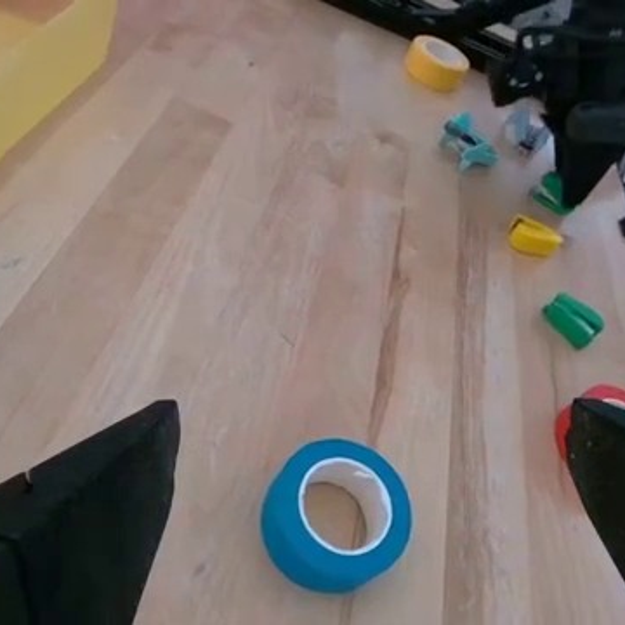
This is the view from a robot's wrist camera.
Starting above the blue clip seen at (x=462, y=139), does the gripper need to move left in the image to reach the blue tape roll seen at (x=328, y=570)? Yes
Which way should I slide the crop box to centre the blue clip, left or right? Right
For a loop over y counting up from 0 in top-left-origin pixel coordinates, which is reached first, the blue tape roll seen at (x=328, y=570) or the blue clip? The blue clip
Scanning this image right to left, as in Arabic, would you reach the yellow tape roll seen at (x=436, y=63) after or before the centre? Before
In a depth map coloured red for near and blue for far, would the blue clip be redder than the blue tape roll seen at (x=328, y=570)? No
Is a rightward move in the image the correct choice for getting from the blue tape roll seen at (x=328, y=570) to the yellow tape roll seen at (x=436, y=63)? Yes
